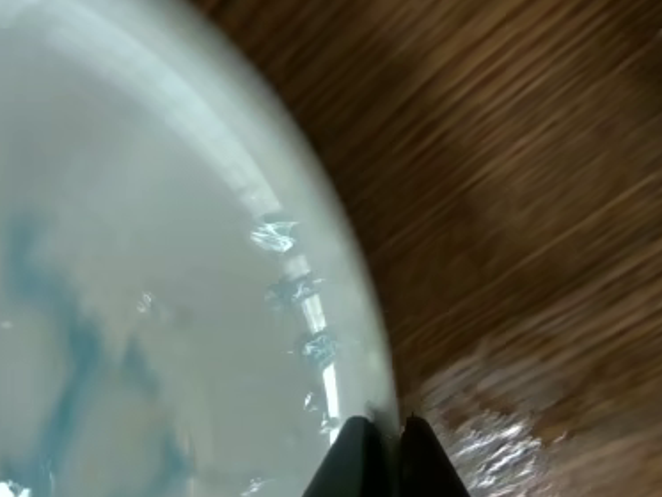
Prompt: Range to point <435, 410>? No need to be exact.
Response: 11 centimeters

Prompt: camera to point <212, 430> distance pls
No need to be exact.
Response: 12 centimeters

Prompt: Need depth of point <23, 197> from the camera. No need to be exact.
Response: 11 centimeters

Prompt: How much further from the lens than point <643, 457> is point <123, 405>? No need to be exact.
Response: 2 centimeters

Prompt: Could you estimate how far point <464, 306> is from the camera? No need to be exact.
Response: 10 centimeters

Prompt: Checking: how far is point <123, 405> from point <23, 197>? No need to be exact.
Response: 4 centimeters

